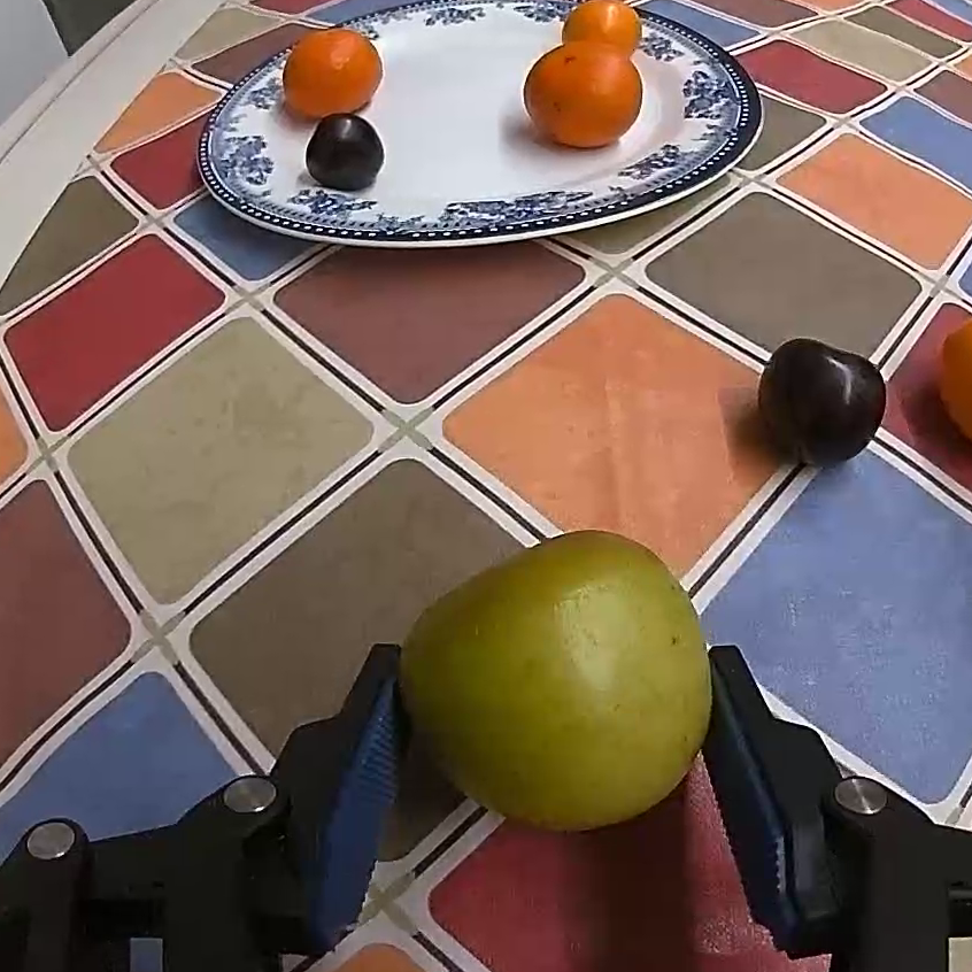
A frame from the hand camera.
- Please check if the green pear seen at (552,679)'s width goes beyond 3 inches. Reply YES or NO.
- NO
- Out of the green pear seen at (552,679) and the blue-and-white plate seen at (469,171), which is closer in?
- It looks like the green pear is nearer.
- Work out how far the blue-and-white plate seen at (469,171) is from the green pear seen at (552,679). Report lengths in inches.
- 7.3 inches
